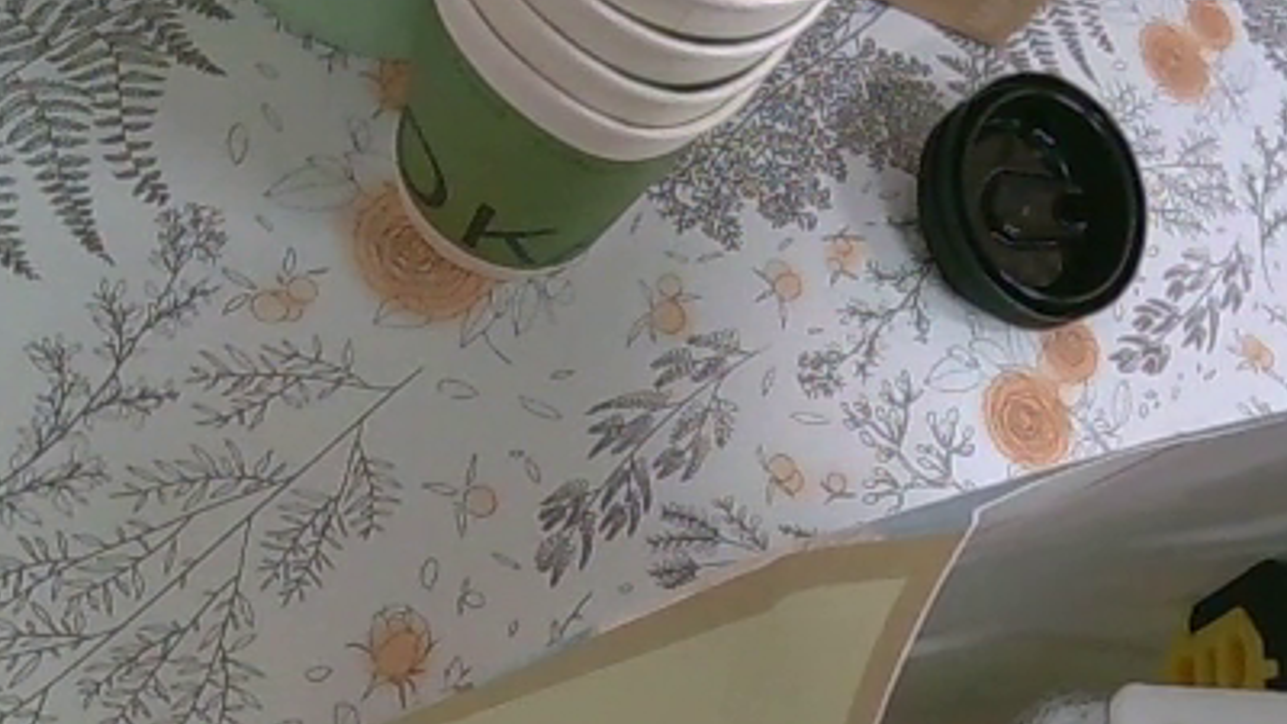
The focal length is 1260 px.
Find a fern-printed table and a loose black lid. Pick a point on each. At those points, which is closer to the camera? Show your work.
Fern-printed table: at (82, 455), depth ~ 31.1 cm
Loose black lid: at (1034, 204), depth ~ 46.6 cm
Comparison: 31.1 < 46.6
Answer: fern-printed table
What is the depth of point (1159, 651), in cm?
26.0
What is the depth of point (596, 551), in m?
0.370
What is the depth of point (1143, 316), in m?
0.509
